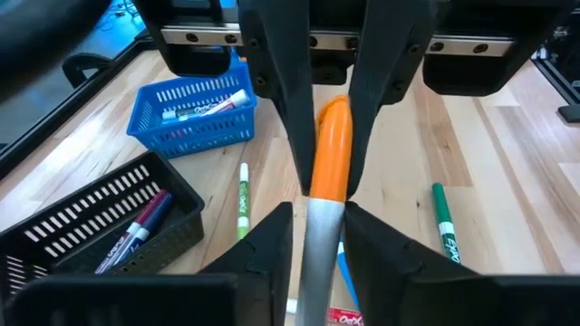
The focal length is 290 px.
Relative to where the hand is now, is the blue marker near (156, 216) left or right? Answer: left
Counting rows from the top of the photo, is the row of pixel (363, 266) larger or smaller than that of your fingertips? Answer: larger
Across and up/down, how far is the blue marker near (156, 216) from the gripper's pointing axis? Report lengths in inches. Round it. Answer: left by 6 in, down by 4 in
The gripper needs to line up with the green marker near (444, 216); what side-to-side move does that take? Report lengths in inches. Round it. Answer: right by 5 in
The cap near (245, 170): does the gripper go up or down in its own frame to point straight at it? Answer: down
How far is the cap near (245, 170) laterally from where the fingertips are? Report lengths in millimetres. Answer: left by 64 mm
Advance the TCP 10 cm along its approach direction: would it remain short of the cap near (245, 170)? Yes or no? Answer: yes
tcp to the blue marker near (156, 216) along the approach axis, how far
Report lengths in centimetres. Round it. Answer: 17 cm
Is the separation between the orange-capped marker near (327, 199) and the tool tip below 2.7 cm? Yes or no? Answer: yes
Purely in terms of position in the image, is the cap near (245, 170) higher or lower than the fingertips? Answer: higher
